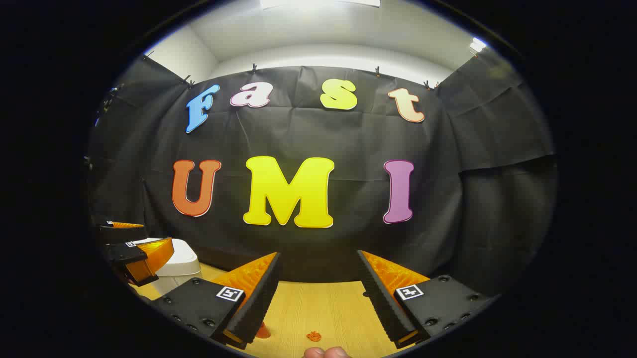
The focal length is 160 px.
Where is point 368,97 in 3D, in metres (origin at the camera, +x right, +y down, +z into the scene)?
(0.254, -0.508, 0.683)

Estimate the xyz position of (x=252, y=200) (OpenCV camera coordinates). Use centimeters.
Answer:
(-25.1, 7.1, 55.4)

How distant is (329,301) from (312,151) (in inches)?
27.35

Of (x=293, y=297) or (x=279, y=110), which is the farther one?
(x=279, y=110)

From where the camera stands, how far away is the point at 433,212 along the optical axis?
0.59 meters

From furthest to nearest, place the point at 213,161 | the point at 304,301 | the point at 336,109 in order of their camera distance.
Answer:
the point at 336,109
the point at 213,161
the point at 304,301

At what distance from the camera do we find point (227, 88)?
2.034 feet

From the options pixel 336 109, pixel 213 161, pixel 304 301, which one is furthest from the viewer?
pixel 336 109

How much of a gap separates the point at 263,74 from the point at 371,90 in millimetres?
630

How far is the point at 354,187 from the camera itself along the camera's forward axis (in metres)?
0.59

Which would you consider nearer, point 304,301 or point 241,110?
point 304,301

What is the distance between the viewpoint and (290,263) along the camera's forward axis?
562 millimetres

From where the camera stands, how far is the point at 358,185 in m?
0.59

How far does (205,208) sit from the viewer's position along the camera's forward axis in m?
0.54

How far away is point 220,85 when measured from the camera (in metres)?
0.62

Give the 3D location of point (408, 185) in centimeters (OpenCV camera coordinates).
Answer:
(37.8, 0.6, 59.4)

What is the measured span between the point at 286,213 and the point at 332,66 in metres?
0.97

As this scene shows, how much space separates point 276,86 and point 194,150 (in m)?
0.55

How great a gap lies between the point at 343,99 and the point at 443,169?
637mm

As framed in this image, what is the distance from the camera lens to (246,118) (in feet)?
2.00

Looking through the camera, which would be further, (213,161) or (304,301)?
(213,161)

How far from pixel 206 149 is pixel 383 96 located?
94.5 cm

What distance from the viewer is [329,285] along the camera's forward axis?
1.953 ft
